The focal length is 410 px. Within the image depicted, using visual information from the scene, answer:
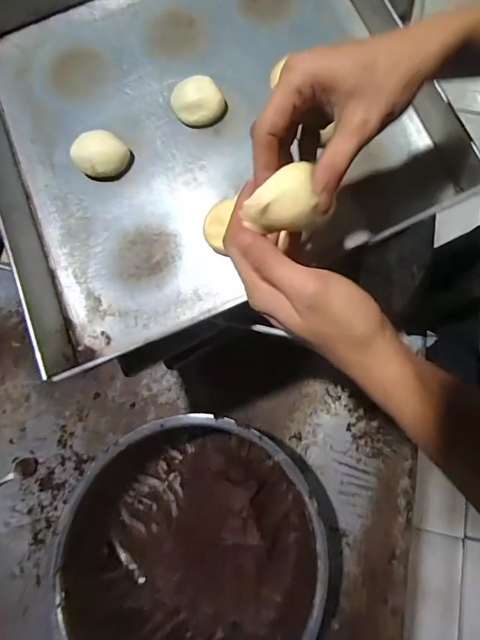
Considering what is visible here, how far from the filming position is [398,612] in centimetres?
71.9

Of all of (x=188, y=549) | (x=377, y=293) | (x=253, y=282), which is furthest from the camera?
(x=188, y=549)

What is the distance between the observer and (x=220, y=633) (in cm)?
71.8

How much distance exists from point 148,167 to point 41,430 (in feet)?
1.77

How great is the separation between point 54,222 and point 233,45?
307 millimetres

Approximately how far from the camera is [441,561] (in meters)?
1.55

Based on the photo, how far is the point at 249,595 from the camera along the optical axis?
74.4 centimetres

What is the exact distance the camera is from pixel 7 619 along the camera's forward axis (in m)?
0.86

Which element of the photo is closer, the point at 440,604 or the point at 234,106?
the point at 234,106

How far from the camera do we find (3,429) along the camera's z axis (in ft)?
2.68

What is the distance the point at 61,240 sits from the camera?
1.545ft

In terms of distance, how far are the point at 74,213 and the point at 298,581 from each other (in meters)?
0.60

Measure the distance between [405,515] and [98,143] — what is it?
0.71m

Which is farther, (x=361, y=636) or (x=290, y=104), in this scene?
(x=361, y=636)

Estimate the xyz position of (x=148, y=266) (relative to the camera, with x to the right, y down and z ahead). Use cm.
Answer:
(-9.5, -6.8, 45.4)

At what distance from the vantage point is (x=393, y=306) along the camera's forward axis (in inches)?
26.73

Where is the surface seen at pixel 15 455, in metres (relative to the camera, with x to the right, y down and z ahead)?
(-0.365, 0.201, 0.815)

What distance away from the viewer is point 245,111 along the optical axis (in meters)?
0.45

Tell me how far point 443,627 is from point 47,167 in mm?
1750

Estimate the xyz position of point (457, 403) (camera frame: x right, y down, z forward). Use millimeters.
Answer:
(171, 59, 316)

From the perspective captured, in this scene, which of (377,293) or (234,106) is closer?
(234,106)

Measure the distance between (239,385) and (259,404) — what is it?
60 mm

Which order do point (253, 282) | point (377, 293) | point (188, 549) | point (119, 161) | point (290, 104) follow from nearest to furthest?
1. point (290, 104)
2. point (253, 282)
3. point (119, 161)
4. point (377, 293)
5. point (188, 549)
